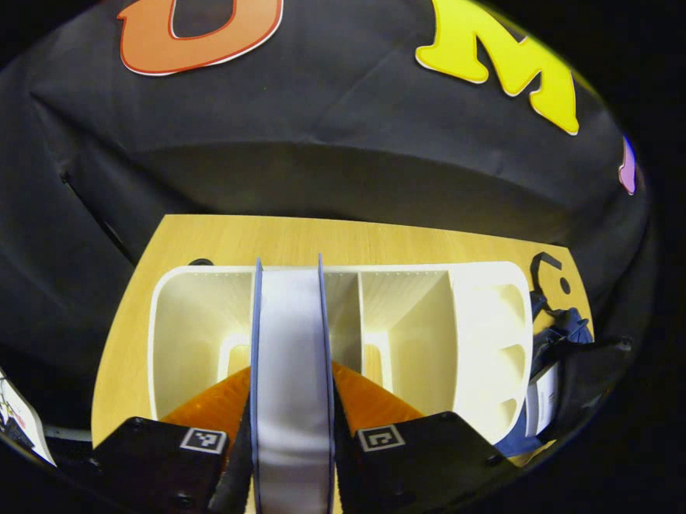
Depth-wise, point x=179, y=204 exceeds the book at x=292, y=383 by 34 centimeters.
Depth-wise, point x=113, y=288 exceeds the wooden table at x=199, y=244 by 12 centimeters.
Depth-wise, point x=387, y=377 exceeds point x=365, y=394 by 21 centimeters.
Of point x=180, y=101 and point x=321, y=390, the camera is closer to point x=321, y=390.
